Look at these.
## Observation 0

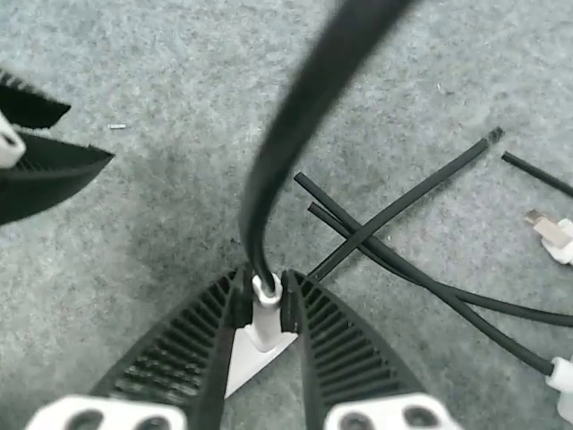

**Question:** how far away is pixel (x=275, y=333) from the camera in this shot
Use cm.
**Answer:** 14.1 cm.

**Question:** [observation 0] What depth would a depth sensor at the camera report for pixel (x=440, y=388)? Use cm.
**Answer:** 16.2 cm.

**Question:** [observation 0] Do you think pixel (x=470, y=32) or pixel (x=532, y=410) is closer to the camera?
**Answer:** Pixel (x=532, y=410).

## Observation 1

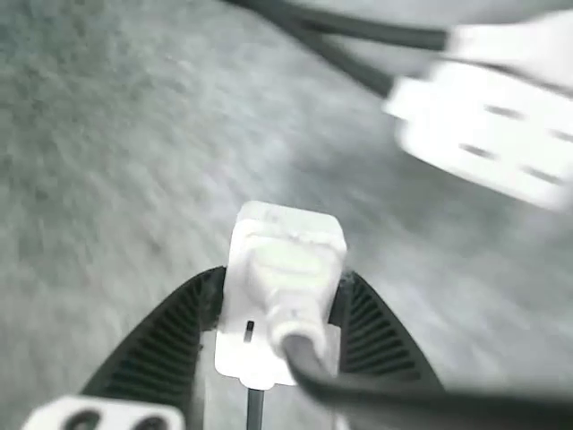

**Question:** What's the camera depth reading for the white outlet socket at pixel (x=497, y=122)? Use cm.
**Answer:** 12.6 cm.

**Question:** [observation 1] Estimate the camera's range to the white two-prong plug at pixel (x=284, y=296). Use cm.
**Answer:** 10.6 cm.

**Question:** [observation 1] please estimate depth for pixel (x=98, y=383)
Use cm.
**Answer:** 7.8 cm.

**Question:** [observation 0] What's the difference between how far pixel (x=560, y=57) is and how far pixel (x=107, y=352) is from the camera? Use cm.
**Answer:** 4.7 cm.

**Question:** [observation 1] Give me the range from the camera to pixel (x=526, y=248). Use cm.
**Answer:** 15.8 cm.

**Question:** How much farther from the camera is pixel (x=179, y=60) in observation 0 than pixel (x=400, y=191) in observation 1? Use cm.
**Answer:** 8.0 cm.

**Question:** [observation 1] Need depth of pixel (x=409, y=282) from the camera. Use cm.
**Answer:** 16.5 cm.

